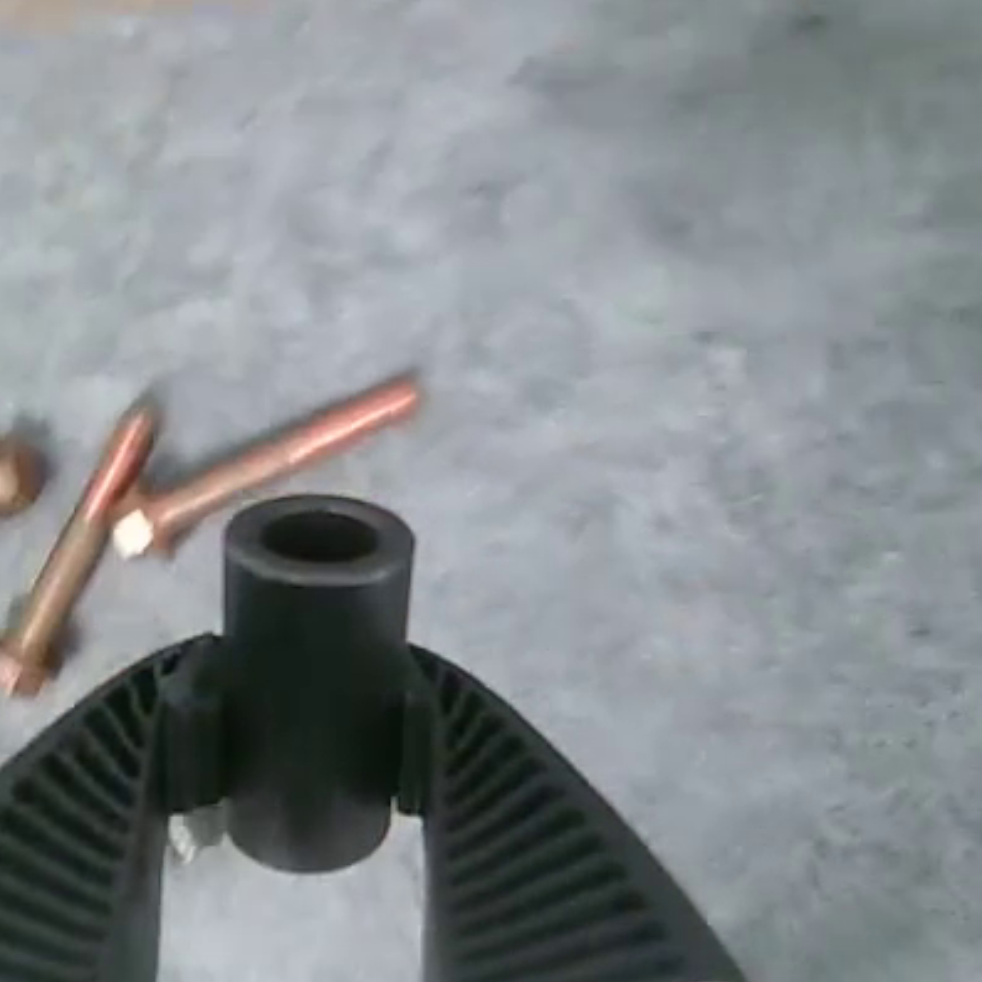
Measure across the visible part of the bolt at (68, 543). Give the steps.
Real span ≈ 7.1 cm
Edges: (4, 692), (122, 419)
Apparent span = sqrt((122 - 4)^2 + (692 - 419)^2) = 297 px
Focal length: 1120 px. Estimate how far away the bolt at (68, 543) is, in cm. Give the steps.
Depth = focal length * real span / apparent span = 1120 * 7.1 / 297 = 26.8 cm
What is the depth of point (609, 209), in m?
0.251
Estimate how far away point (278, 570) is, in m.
0.112
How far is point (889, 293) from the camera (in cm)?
24.3
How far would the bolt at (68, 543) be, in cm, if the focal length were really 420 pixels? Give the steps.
Depth = focal length * real span / apparent span = 420 * 7.1 / 297 = 10.0 cm
